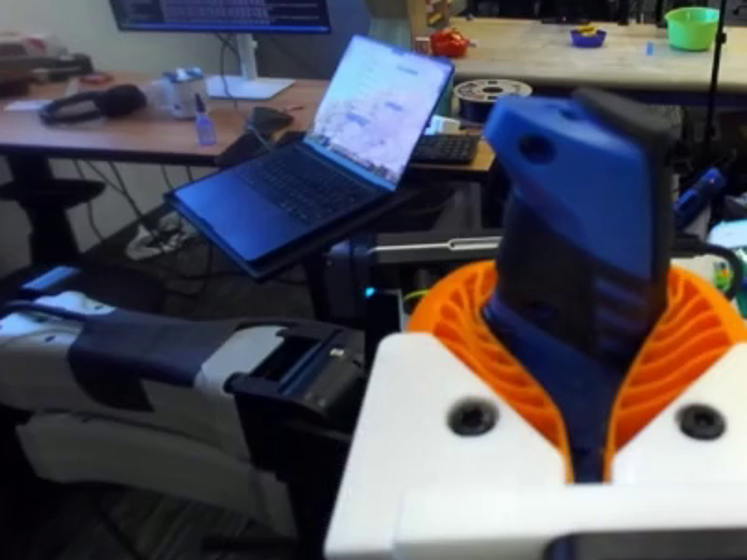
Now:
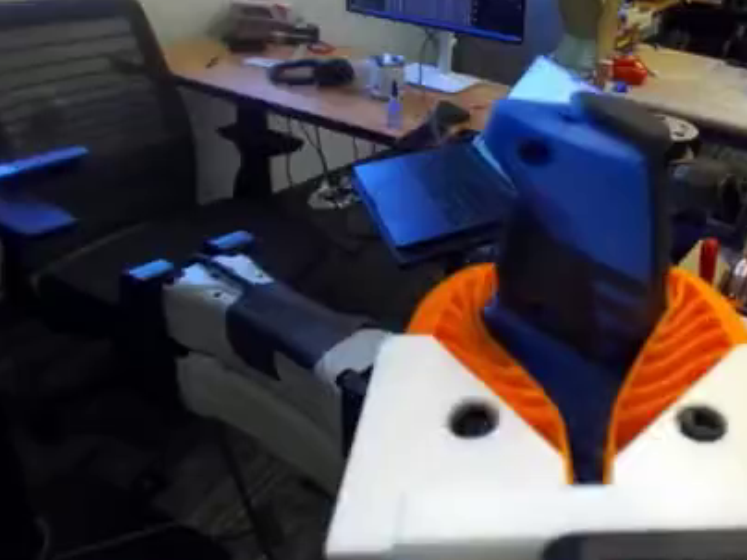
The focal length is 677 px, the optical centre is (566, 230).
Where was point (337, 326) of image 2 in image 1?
[209, 333]
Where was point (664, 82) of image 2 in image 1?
[485, 49]
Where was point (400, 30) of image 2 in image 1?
[188, 42]
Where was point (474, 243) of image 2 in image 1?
[329, 241]
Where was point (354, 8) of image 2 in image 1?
[126, 26]
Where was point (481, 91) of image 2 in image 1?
[298, 91]
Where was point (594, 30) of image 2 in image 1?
[403, 8]
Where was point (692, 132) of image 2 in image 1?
[526, 90]
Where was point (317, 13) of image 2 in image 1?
[82, 41]
